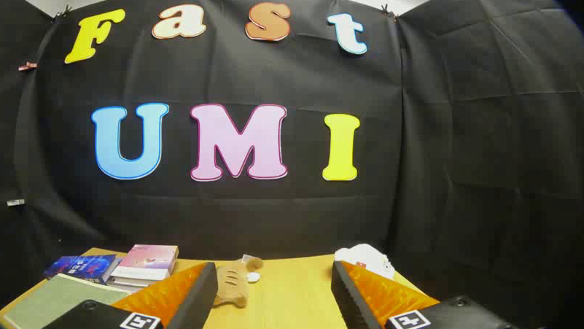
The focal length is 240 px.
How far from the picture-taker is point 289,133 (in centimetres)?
90.9

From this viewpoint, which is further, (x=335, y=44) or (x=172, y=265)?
(x=335, y=44)

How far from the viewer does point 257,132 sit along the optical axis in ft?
2.874

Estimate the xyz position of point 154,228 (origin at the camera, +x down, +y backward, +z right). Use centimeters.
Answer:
(28.9, -79.7, -53.4)

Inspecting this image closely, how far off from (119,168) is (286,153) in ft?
2.166

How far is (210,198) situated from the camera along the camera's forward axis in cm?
84.1

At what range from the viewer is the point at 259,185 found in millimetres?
888

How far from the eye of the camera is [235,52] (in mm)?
844

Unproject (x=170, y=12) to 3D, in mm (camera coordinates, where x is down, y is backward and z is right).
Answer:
(-798, -762, -531)

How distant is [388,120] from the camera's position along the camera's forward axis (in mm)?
1037

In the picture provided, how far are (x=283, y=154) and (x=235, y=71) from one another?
0.420 m

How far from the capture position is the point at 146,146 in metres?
0.772

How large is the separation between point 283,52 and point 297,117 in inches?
13.19

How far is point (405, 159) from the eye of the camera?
1.037 metres

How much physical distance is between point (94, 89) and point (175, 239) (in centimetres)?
79.8

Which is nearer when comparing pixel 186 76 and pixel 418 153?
pixel 186 76

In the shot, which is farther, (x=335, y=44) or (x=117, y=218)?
(x=335, y=44)

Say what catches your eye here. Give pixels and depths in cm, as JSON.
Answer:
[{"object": "wooden table", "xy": [286, 312], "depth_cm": 48.1}]
